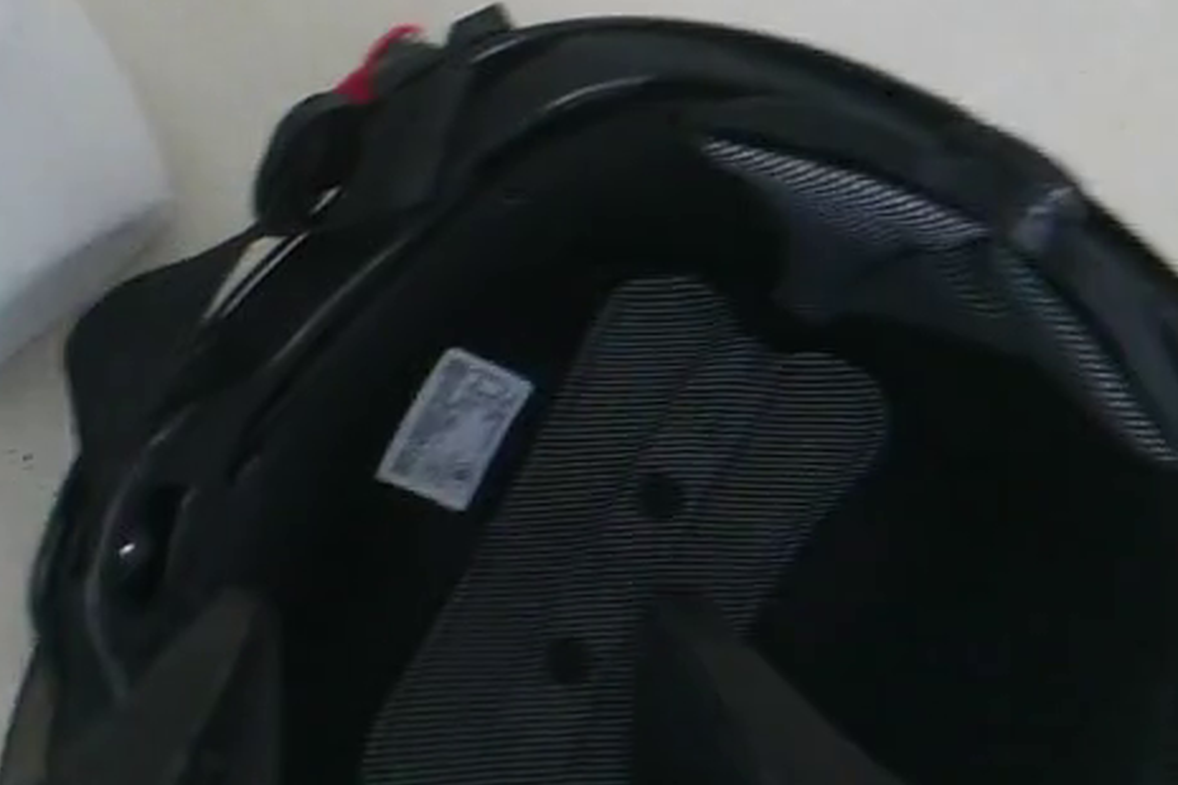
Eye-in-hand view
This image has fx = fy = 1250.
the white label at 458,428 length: 0.04 meters
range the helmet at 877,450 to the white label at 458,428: 0.10 meters
